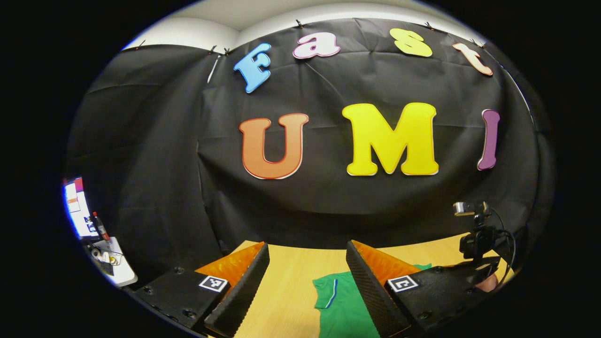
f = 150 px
Q: What's the z-distance of point <280, 193> from the camera? I need it in m. Just the number.
A: 0.567
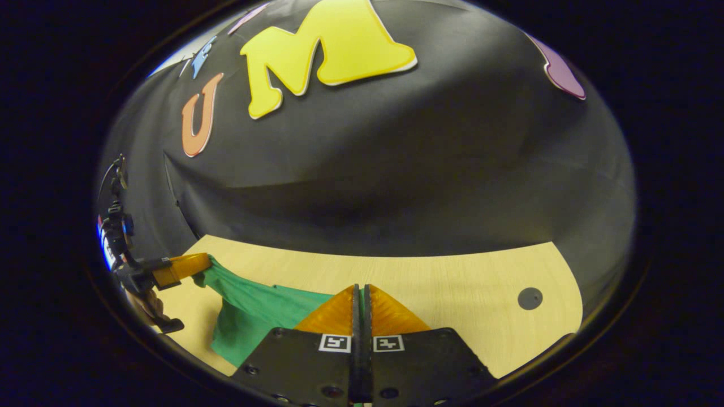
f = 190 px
Q: What's the z-distance of point <414, 131> from the camera? I need it in m. Just the number.
A: 0.218
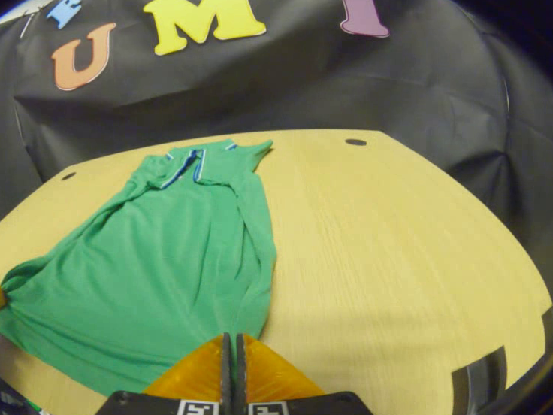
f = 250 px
Q: What's the z-distance of point <414, 365> from the camera? I need it in m. Just the number.
A: 0.125
